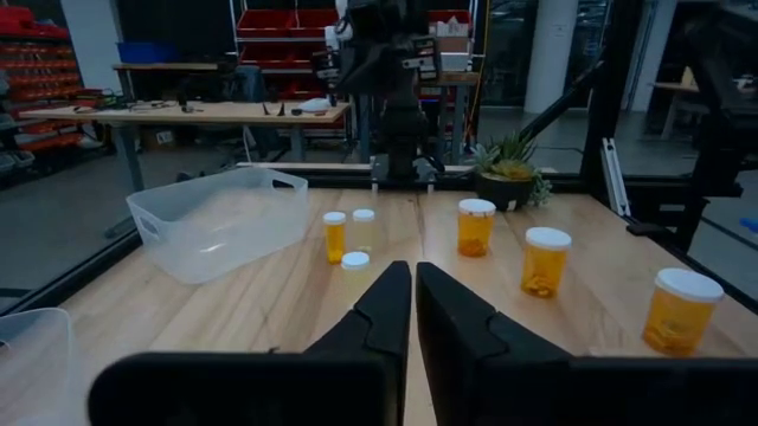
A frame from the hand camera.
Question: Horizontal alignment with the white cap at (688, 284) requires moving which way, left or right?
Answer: Easy: right.

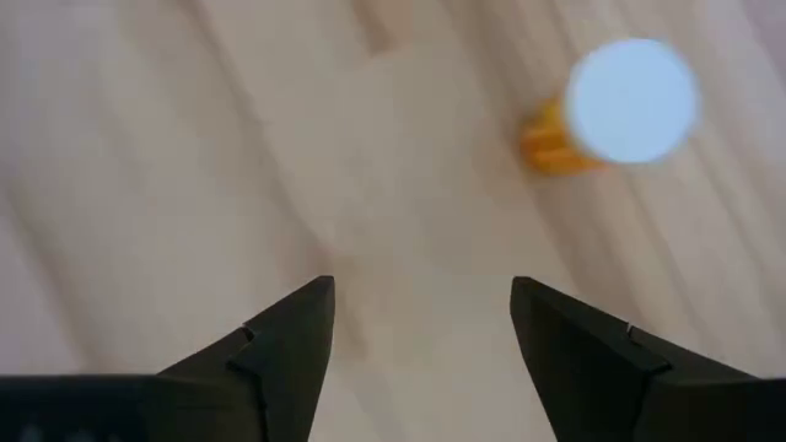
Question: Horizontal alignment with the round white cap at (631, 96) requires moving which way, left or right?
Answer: Easy: right.

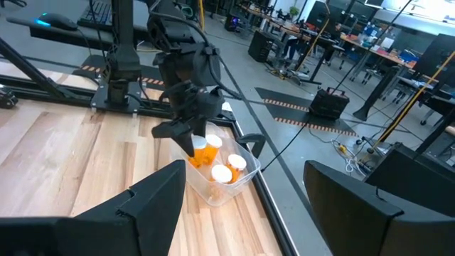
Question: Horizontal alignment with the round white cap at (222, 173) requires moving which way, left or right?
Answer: Easy: left.

